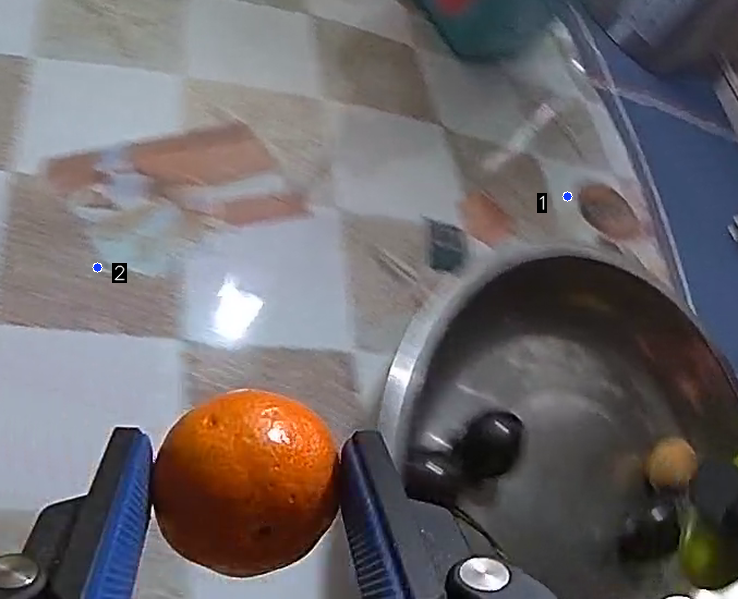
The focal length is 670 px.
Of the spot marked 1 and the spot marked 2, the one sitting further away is the spot marked 1.
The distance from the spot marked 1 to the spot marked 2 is 10 inches.
